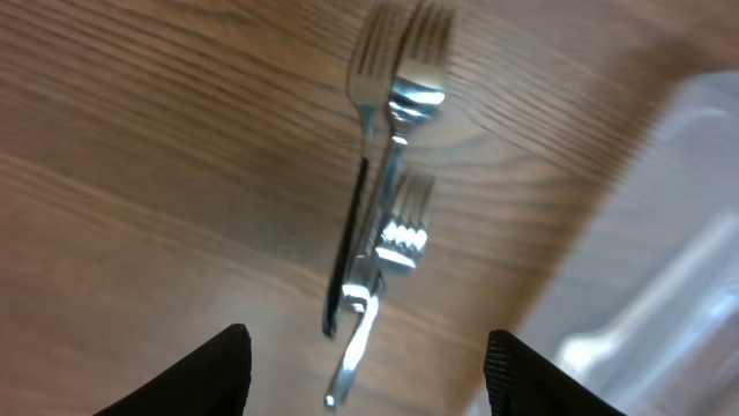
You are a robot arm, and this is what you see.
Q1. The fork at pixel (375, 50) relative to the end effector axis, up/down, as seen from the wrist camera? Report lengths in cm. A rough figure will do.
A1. Shift 6 centimeters up to line up.

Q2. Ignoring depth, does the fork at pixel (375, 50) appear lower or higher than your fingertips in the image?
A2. The fork at pixel (375, 50) is higher in the image.

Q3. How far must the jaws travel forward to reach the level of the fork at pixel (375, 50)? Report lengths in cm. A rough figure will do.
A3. Still 15 centimeters.

